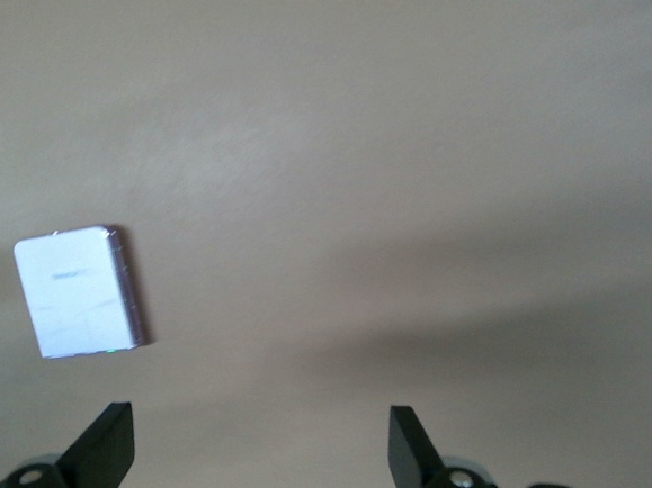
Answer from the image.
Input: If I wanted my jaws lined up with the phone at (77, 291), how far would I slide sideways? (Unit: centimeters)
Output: left by 13.5 cm
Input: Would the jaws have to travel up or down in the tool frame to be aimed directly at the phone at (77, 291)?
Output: up
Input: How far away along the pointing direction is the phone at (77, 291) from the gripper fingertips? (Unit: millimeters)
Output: 134 mm
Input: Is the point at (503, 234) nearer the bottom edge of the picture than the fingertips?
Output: no
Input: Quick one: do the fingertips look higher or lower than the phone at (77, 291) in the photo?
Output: lower
